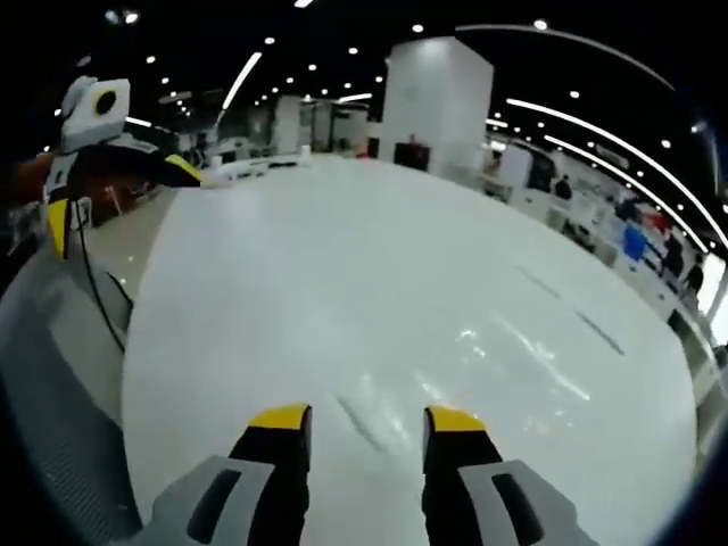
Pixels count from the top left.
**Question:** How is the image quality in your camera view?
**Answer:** The view is somewhat blurry with strong fisheye distortion, and bright lights reflect off the glossy surface.

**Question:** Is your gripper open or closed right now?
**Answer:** Your gripper is open, with a clear gap between its two yellow-tipped fingers.

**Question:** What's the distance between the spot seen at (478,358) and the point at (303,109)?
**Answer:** 5401 mm

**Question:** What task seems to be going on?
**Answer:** No clear task; gripper held over a bare tabletop

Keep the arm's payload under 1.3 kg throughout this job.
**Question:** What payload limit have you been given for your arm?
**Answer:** The arm's payload must stay under 1.3 kg.

